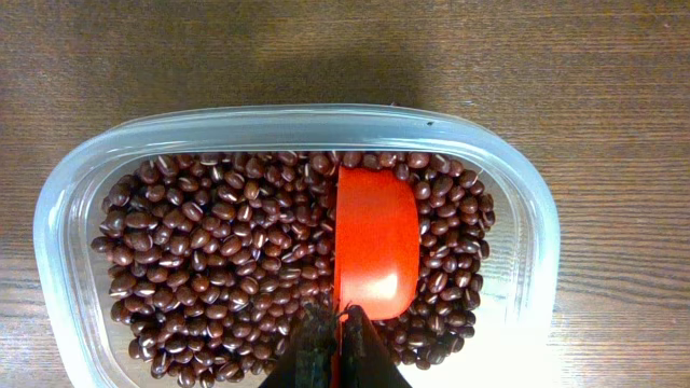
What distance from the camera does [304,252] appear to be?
127 millimetres

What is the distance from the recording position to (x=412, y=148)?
105 millimetres

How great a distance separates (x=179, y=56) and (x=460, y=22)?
0.130m

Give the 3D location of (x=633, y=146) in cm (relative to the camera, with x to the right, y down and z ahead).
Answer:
(14.3, -2.3, 17.0)

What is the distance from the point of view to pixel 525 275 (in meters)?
0.112

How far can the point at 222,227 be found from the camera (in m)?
0.123

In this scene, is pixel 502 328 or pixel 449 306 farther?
pixel 502 328

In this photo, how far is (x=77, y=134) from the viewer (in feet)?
0.564

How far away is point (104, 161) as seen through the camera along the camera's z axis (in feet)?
0.335

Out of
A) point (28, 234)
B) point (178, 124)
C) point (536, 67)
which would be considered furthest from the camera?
point (28, 234)

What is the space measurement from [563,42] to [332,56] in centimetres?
10.6

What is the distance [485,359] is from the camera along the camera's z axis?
0.202 m

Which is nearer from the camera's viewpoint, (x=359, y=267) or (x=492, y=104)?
(x=359, y=267)

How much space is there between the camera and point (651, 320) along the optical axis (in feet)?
0.637

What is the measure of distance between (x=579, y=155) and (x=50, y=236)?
21.8 cm

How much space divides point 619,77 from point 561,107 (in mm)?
29

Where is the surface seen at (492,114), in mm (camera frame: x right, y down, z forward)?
(72, -37, 167)

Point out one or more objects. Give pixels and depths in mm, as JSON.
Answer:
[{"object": "bright orange-red plastic scoop", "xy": [375, 243], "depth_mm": 113}, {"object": "beans", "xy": [216, 259], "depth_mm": 126}]
